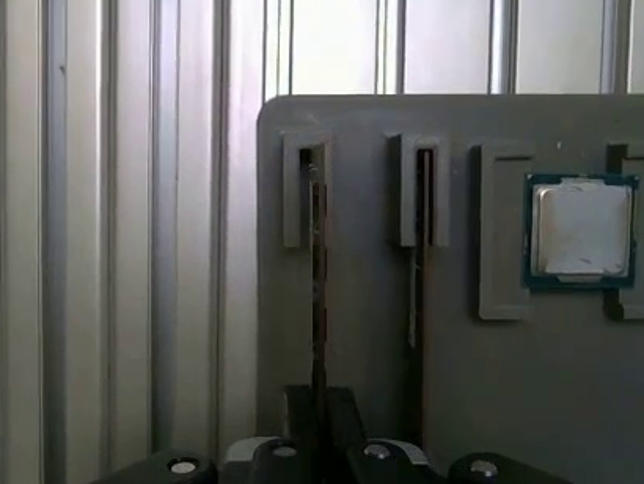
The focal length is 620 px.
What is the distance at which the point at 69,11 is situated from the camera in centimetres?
20.7

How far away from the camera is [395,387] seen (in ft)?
0.72

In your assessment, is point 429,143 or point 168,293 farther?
point 168,293

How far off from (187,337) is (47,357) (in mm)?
52

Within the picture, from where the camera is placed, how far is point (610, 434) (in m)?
0.23

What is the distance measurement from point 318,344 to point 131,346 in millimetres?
76

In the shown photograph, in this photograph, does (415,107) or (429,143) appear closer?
(429,143)

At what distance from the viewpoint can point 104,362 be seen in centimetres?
22.0

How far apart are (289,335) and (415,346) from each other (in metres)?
0.04

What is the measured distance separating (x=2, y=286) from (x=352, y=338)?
0.13 m

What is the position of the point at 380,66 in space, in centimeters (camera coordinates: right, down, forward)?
(2.0, -6.1, 21.5)

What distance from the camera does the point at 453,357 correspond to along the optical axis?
0.22m

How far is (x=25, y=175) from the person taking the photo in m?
0.21

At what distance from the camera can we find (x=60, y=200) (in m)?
0.21

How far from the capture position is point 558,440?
0.23 meters

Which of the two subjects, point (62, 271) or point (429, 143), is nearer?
point (429, 143)

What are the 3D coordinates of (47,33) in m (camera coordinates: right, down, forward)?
(-0.097, -0.074, 0.209)

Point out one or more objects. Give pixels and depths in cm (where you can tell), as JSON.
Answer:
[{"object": "ram", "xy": [316, 288]}, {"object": "grey holder tray", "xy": [556, 428], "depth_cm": 22.5}, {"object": "square silver processor", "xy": [578, 230], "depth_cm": 20.6}]
